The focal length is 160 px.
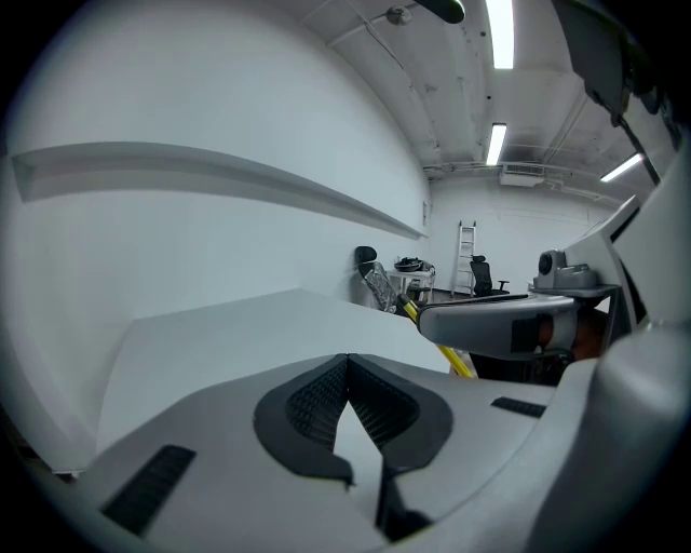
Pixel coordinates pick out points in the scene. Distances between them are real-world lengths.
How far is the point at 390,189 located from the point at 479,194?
313.0 cm

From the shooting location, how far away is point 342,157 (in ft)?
3.646

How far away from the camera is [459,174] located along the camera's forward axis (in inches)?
124.76

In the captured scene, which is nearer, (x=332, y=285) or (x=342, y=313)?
(x=342, y=313)

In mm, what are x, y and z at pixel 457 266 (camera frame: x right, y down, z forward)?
(2768, -218, 3544)

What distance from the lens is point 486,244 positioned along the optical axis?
3.112m

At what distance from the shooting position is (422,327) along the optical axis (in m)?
0.113

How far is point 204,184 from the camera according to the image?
0.587m

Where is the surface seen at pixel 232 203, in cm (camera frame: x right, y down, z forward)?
(-59.0, -37.8, 72.1)

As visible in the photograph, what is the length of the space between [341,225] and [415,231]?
2.116 metres

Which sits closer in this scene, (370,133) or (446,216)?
(370,133)

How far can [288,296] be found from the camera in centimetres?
94.1

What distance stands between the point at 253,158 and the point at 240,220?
33.1 cm

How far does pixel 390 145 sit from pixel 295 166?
1.662 meters

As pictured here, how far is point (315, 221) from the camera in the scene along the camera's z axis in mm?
1193

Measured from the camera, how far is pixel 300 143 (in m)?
0.809

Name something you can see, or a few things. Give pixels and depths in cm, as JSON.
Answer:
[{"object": "yellow pole", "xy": [416, 314], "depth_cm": 12.3}]
